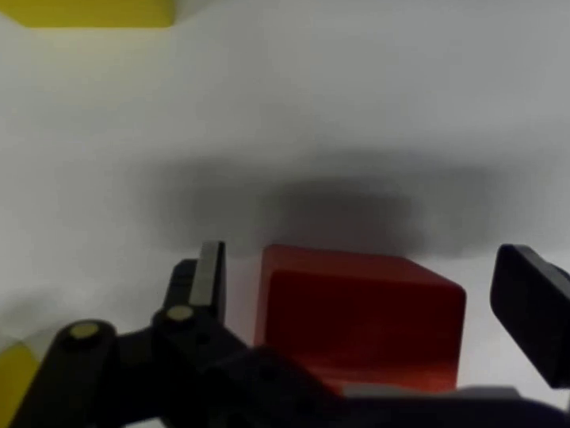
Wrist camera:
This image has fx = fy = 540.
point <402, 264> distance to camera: 170 millimetres
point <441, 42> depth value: 183 millimetres
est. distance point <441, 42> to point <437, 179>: 46 millimetres
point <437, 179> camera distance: 187 millimetres
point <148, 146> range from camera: 178 millimetres
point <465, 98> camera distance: 186 millimetres
